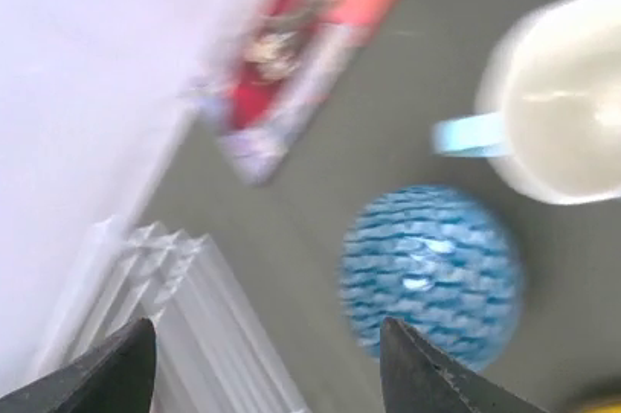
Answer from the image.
The mug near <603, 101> is the target; the vertical direction the blue patterned bowl near <429, 258> needs to travel in the image is up.
In image coordinates, the gripper lies on the following side of the blue patterned bowl near <429, 258>: left.
To place the blue patterned bowl near <429, 258> at the mug, the robot would have to move it horizontally to the right in the image.
